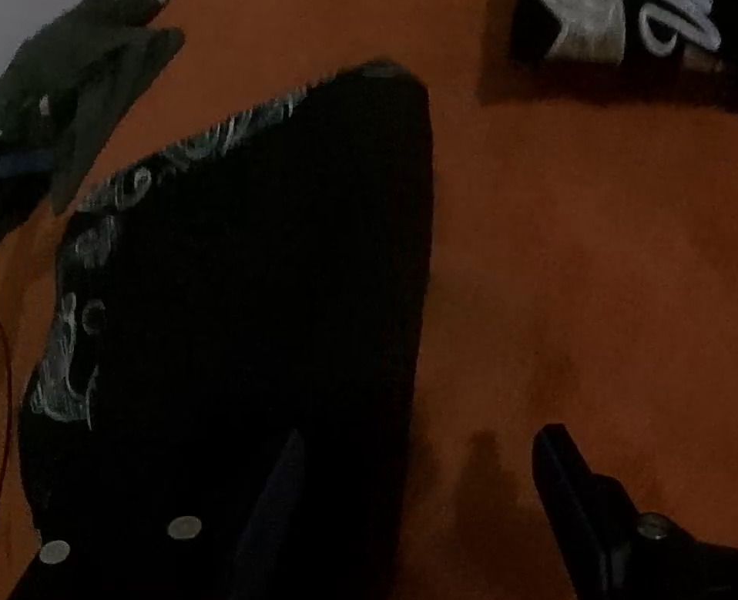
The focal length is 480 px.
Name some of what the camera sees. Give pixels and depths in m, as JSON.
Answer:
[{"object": "round orange-covered table", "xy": [692, 329], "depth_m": 0.158}]

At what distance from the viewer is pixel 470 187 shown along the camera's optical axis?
0.224m

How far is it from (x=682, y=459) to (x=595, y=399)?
44mm

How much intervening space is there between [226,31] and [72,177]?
0.220 metres

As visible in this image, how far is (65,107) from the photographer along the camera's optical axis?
1.533 ft

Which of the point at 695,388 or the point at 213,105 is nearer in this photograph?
the point at 695,388

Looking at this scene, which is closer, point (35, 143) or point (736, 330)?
point (736, 330)

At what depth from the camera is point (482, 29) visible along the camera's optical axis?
0.266m

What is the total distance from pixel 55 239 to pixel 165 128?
162 millimetres

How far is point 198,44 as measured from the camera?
17.13 inches

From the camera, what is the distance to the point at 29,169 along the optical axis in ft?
1.477

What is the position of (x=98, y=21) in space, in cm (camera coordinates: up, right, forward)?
(37.3, -38.2, 48.6)

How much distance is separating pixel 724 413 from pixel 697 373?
0.020m

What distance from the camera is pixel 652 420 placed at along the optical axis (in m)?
0.154

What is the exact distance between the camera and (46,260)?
0.398m

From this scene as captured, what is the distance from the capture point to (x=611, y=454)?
156mm

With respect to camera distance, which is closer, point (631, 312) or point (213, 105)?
point (631, 312)

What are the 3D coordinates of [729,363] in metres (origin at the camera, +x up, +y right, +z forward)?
(-0.025, 0.142, 0.147)
